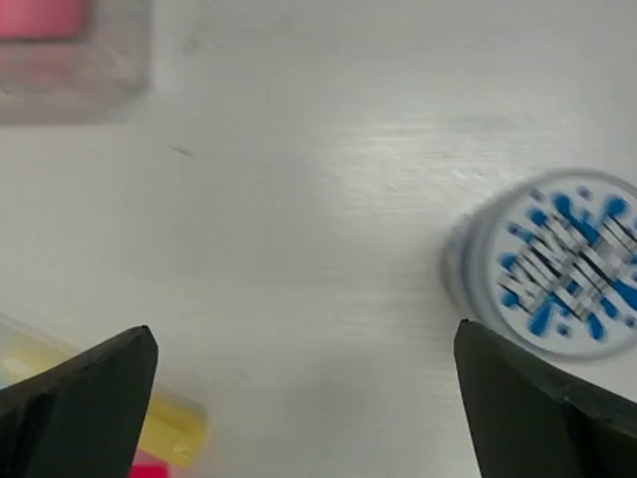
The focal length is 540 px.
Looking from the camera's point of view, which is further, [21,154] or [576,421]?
[21,154]

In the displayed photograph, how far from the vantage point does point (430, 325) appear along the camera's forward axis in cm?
24.6

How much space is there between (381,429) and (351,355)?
3.7 cm

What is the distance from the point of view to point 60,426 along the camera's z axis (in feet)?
0.315

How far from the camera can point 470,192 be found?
0.249 meters

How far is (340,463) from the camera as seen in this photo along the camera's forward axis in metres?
0.243

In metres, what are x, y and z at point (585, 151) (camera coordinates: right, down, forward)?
(0.122, -0.040, 0.247)

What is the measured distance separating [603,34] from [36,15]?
9.61 inches

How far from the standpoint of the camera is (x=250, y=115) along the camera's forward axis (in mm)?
258

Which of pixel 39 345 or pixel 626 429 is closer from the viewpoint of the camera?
pixel 626 429

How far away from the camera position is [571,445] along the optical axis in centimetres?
8.0

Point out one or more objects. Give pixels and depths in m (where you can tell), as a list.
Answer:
- clear plastic bin (118,65)
- small round blue-white tub (563,263): 0.177 m

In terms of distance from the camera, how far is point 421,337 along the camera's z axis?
0.245m

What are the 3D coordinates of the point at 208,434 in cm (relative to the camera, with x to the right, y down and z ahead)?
(-5.1, 9.1, 24.8)

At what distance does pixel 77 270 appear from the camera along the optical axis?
25.7 cm

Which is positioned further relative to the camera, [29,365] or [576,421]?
[29,365]

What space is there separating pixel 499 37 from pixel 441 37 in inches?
1.04

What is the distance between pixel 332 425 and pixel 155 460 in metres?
0.084
